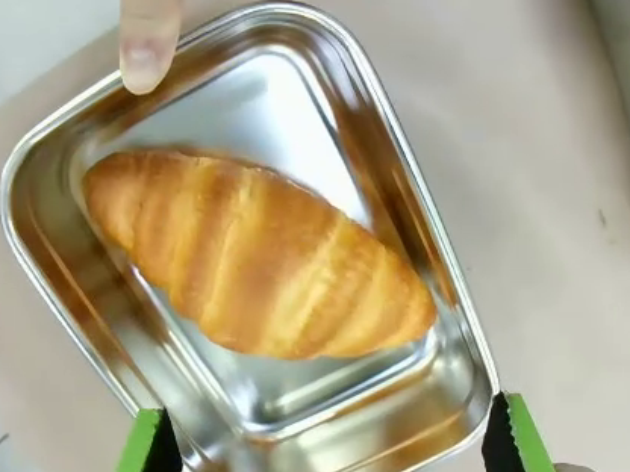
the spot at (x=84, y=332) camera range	17.7 centimetres
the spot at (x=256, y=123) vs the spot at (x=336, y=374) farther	The spot at (x=336, y=374)
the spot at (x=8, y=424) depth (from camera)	24.5 centimetres
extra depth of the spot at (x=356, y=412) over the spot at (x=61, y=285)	7.4 centimetres
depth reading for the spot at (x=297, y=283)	18.7 centimetres
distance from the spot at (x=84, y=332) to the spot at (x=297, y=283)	7.6 centimetres
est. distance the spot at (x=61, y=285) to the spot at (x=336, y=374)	13.5 centimetres
